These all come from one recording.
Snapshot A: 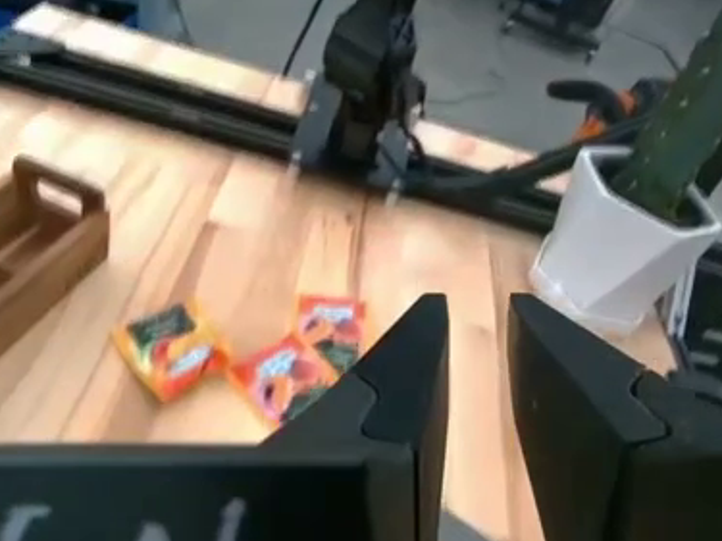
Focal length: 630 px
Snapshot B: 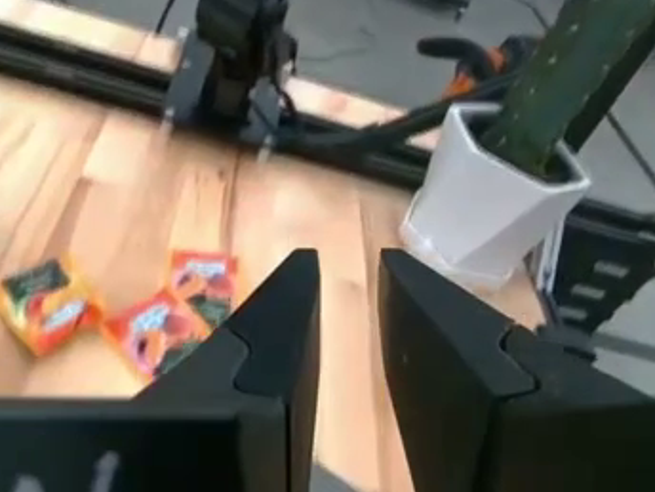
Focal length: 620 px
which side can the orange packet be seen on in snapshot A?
left
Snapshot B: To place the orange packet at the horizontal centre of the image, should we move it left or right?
right
